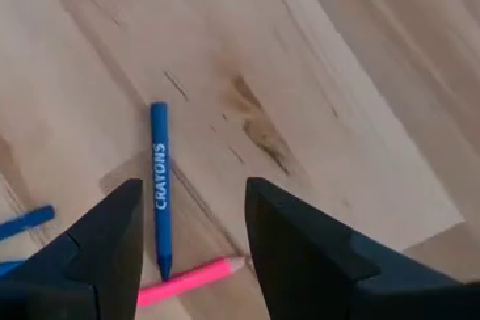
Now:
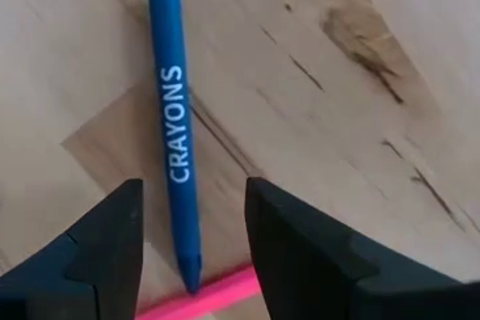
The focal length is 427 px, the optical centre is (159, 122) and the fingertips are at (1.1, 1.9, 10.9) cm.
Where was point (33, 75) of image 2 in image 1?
[85, 142]
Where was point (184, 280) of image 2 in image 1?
[160, 273]
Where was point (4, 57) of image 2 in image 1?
[71, 131]
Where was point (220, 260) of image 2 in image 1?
[185, 261]
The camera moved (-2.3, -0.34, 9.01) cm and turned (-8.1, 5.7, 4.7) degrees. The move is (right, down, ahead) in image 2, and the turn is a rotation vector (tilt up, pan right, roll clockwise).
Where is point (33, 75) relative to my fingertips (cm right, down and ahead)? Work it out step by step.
Match in image 1: (85, 142)
Lens distortion: small
With the camera's turn undone = (85, 142) rotated by (8.1, -5.7, -4.7) degrees = (40, 89)
Disparity in y = 89 - 75 = 14 px
Pixels from centre = 89 - 122 = -33 px
Depth = (focal length * move down - pixels from centre * move ahead) / disparity = (427 * (-0.34) - (-33) * 9.01) / 14 = (-145.18 - (-297.33)) / 14 = 152.15 / 14 = 10.9 cm
Right of the camera = (x - centre x) * depth / focal length = (33 - 159) * 10.9 / 427 = -3.2 cm
Down from the camera = (y - centre y) * depth / focal length = (75 - 122) * 10.9 / 427 = -1.2 cm
From the fingertips = (right, down, depth) - fingertips = (-3.2, -1.2, 10.9) - (1.1, 1.9, 10.9) = (-4.3, -3.1, 0.0) cm
Between the fingers? no
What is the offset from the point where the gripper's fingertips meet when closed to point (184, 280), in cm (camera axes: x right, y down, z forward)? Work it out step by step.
Match in image 1: (160, 273)
Lens distortion: small
With the camera's turn undone = (160, 273) rotated by (8.1, -5.7, -4.7) degrees = (128, 209)
Disparity in y = 209 - 280 = -71 px
Pixels from centre = 209 - 122 = 87 px
Depth = (focal length * move down - pixels from centre * move ahead) / disparity = (427 * (-0.34) - 87 * 9.01) / (-71) = (-145.18 - 783.87) / (-71) = -929.05 / (-71) = 13.1 cm
Right of the camera = (x - centre x) * depth / focal length = (184 - 159) * 13.1 / 427 = 0.8 cm
Down from the camera = (y - centre y) * depth / focal length = (280 - 122) * 13.1 / 427 = 4.8 cm
From the fingertips = (right, down, depth) - fingertips = (0.8, 4.8, 13.1) - (1.1, 1.9, 10.9) = (-0.3, 2.9, 2.2) cm
Between the fingers? no
